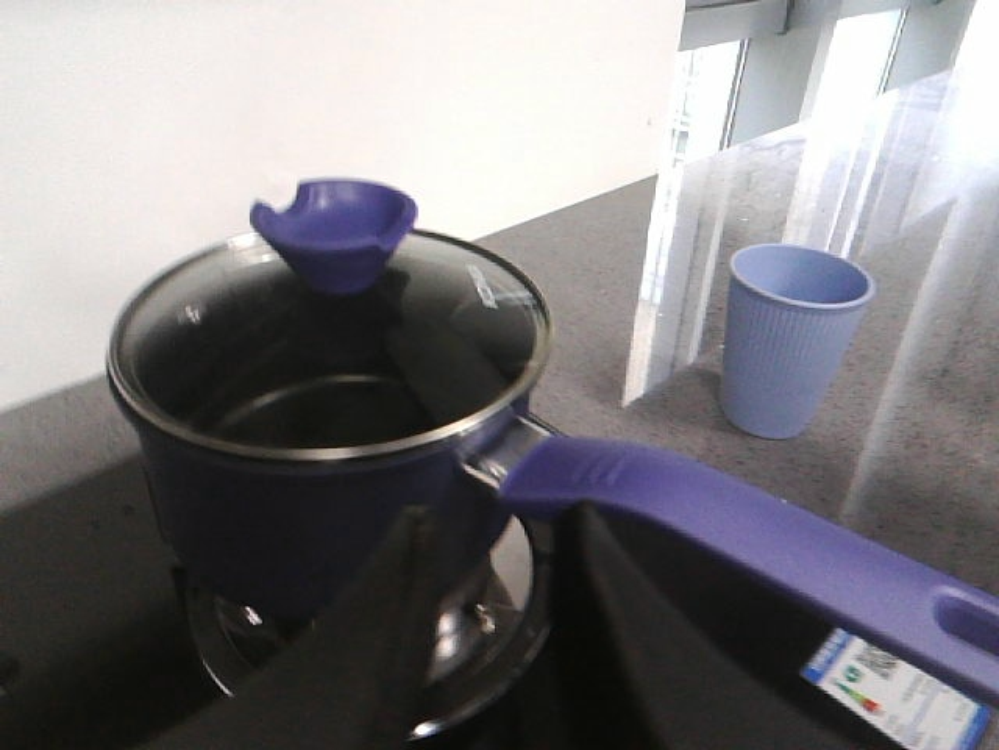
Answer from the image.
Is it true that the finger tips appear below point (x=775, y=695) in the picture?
No
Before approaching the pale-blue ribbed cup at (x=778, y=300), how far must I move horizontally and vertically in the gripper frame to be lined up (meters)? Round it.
Right 0.16 meters, then down 0.06 meters
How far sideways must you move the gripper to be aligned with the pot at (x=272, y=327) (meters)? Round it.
Left 0.08 meters
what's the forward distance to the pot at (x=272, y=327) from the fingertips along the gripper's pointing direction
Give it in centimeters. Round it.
18 centimeters
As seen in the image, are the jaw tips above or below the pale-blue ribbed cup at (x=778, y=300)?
Below
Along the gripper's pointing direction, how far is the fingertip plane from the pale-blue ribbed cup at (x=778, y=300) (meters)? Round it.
0.32 meters
